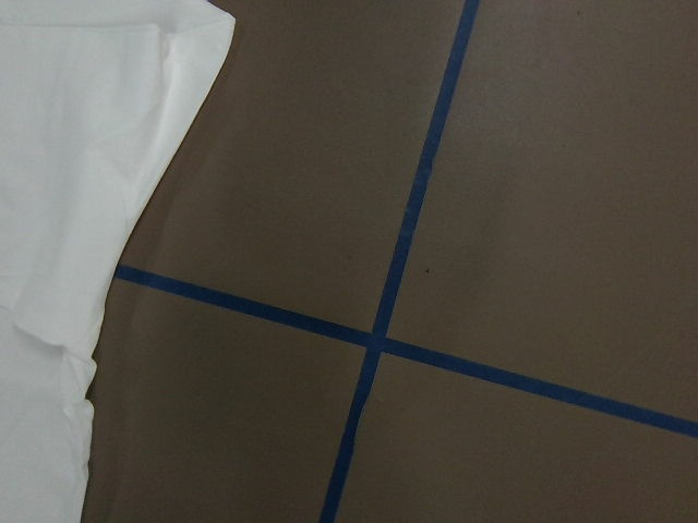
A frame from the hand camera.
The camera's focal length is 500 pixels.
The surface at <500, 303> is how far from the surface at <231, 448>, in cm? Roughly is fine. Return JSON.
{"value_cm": 21}
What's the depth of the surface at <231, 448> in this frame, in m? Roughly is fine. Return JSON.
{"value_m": 0.34}
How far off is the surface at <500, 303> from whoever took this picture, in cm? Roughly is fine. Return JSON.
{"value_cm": 35}
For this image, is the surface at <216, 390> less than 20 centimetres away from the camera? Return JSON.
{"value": false}
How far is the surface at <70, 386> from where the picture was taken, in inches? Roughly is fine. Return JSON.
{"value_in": 13}
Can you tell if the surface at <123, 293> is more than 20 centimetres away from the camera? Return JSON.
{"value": true}
